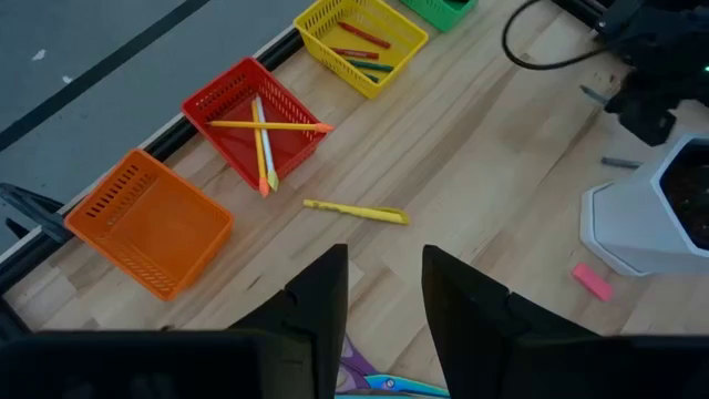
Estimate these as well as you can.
If a hand at the photo's centre retreats from the orange slotted plastic bin at pixel x=149, y=221, does it go right or left?
right
Is the pixel column number of the orange slotted plastic bin at pixel x=149, y=221 lower than that of the image's centre column?
yes
If we cropped this photo down to only its left half, would the part of the red slotted bin at pixel x=219, y=103 still be in it?
yes
